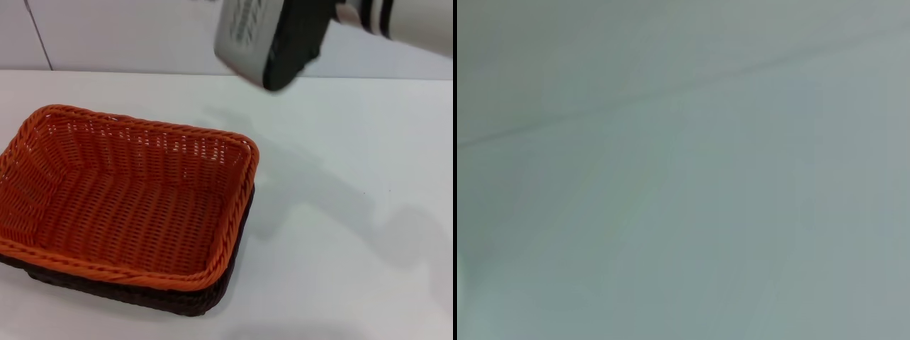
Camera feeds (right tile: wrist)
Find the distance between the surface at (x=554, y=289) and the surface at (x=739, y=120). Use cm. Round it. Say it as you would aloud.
Twenty centimetres
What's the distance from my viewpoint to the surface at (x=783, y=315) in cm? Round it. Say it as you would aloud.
Fifty-six centimetres
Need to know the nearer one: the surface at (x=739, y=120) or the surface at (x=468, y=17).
The surface at (x=739, y=120)
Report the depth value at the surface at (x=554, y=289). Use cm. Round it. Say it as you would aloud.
Sixty-five centimetres
